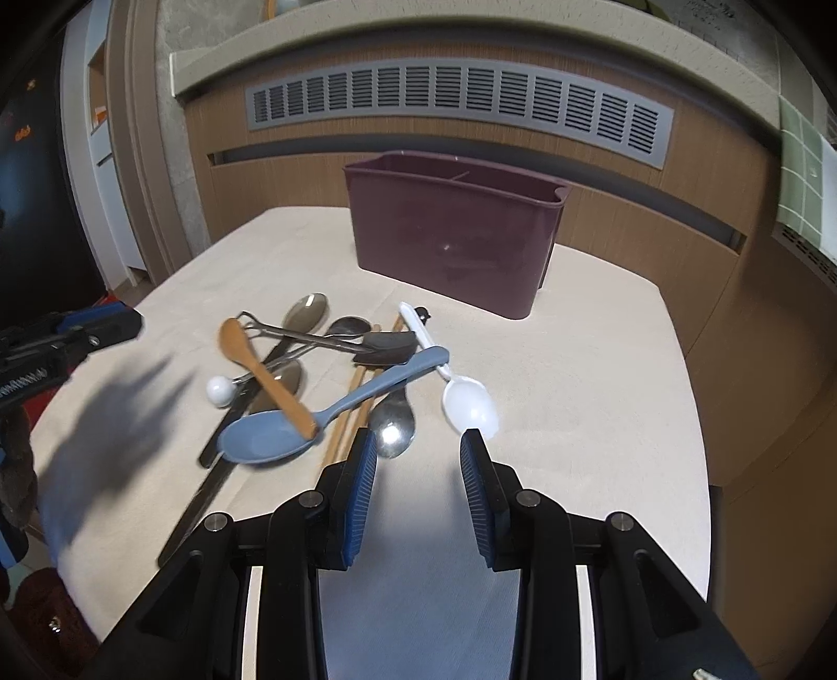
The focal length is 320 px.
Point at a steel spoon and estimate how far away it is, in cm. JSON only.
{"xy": [394, 421], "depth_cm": 18.7}
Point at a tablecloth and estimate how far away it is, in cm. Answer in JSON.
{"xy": [576, 366], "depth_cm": 22.4}
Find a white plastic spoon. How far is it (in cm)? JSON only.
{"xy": [468, 403], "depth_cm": 19.5}
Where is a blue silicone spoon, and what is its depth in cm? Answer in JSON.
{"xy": [272, 440], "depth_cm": 16.8}
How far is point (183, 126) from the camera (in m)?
0.392
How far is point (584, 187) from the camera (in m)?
0.302
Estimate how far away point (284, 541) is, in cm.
6.1
